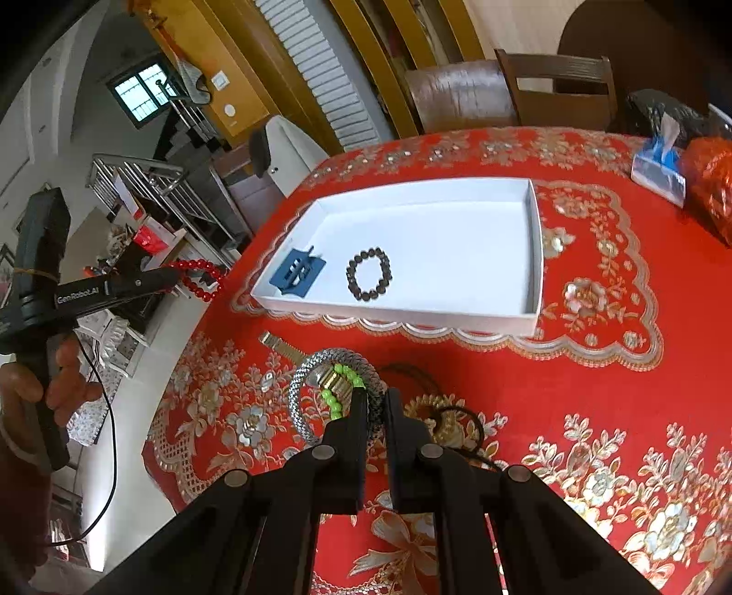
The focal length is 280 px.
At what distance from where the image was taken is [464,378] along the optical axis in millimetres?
219

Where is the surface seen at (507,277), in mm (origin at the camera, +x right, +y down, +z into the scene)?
(136, -47, 251)

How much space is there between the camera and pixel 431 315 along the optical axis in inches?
9.32

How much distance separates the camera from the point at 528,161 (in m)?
0.348

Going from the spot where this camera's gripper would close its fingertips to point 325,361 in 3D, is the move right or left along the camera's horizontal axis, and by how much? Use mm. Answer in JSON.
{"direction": "left", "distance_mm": 24}

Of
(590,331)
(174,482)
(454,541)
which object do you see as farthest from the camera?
(174,482)

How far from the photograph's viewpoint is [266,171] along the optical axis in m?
0.898

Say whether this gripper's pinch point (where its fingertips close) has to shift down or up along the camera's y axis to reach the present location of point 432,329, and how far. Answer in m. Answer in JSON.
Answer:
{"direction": "up", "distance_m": 0.032}

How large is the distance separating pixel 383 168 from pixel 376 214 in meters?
0.179

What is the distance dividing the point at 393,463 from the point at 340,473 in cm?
1.6

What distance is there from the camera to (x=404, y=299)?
0.939ft

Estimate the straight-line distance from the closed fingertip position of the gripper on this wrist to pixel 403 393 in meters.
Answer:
0.110

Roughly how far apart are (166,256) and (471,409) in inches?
106.48

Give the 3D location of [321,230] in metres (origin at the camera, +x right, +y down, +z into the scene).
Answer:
(-0.076, -0.152, 0.433)

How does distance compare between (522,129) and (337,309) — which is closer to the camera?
(337,309)

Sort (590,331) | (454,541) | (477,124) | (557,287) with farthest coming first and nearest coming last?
1. (477,124)
2. (557,287)
3. (590,331)
4. (454,541)

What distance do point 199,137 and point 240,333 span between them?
3.750m

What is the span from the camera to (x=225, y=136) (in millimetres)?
1028

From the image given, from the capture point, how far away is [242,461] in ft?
0.833

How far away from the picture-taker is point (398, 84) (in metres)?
0.764

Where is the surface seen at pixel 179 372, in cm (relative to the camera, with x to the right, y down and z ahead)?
(-32.0, 8.0, 39.3)

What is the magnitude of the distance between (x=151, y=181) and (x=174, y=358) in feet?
4.904

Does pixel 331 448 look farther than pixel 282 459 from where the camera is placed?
No

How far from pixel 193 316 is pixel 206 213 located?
35.75 inches

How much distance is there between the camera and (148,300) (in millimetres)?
2611

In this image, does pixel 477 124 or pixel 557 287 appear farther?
pixel 477 124

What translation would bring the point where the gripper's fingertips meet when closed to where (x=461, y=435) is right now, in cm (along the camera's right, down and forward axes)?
(6.9, 4.7, 6.4)
